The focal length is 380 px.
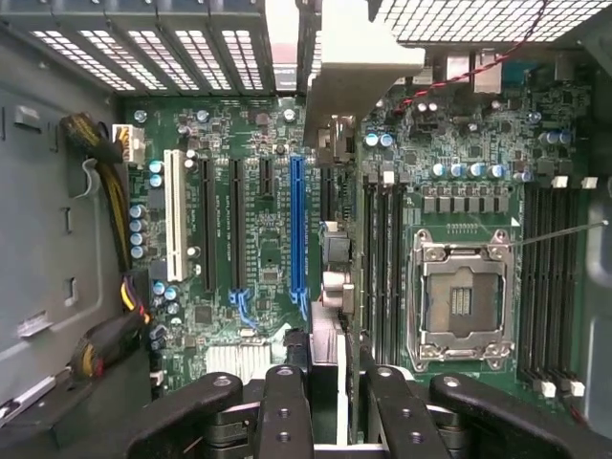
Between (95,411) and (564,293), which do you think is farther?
(564,293)

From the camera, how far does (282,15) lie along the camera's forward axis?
153 millimetres

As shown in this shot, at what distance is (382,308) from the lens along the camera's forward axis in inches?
10.40

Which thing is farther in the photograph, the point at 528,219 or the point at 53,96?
the point at 528,219

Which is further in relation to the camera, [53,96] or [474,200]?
[474,200]

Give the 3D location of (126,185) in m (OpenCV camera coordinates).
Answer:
(-0.121, -0.033, 0.254)

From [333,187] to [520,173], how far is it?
0.13 metres

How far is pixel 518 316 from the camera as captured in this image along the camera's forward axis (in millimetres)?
270

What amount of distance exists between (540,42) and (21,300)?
306 millimetres

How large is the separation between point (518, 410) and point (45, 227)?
20.7 cm

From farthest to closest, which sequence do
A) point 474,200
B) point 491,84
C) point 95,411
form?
point 474,200 > point 491,84 > point 95,411

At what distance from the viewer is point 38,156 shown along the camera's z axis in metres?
0.18

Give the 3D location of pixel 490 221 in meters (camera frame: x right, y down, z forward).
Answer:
(0.131, -0.009, 0.264)

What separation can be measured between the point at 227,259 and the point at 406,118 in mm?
157

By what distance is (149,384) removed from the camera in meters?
0.25

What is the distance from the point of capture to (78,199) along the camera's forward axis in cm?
21.2

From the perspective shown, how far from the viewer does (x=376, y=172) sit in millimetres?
242

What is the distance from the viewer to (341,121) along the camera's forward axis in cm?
11.8

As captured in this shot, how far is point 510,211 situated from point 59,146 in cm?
28.3

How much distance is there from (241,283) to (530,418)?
19.5cm

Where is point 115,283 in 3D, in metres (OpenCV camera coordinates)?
(-0.127, 0.033, 0.251)

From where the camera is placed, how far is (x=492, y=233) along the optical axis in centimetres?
26.5

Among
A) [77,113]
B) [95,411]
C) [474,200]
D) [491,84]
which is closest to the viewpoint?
[95,411]
